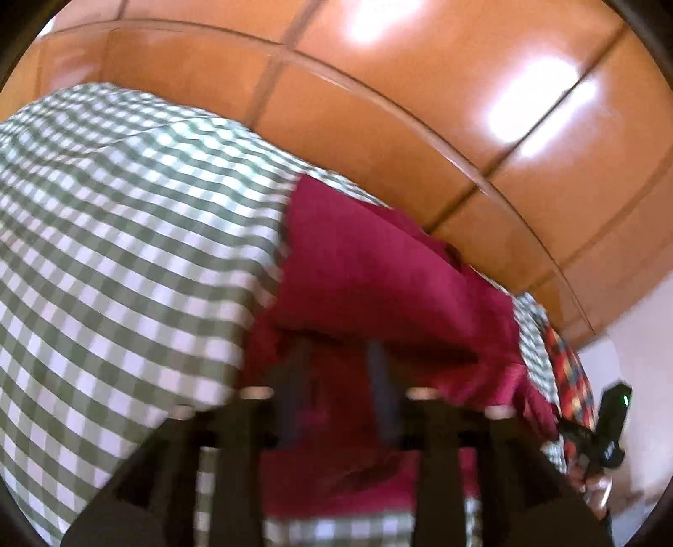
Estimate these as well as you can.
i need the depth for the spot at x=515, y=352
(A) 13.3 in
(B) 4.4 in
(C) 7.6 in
(A)
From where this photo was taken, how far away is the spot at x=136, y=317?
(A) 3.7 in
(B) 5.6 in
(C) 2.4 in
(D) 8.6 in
(B)
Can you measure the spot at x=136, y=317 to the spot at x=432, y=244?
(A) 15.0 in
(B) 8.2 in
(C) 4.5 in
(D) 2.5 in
(A)
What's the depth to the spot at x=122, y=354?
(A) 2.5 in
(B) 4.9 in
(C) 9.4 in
(B)
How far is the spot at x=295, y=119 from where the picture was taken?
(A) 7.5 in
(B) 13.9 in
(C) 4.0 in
(B)
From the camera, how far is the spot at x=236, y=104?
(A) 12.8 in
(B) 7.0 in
(A)
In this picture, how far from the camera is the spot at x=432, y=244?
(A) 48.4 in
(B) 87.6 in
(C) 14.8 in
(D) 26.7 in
(C)
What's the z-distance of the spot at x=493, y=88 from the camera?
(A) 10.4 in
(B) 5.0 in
(A)
